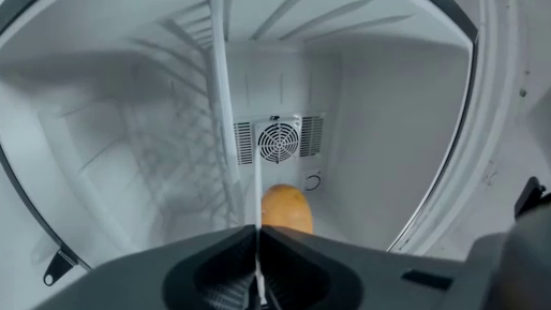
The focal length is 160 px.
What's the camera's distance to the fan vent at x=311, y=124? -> 0.303 m
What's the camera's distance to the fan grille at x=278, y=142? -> 0.297 m
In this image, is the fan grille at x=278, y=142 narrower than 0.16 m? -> yes
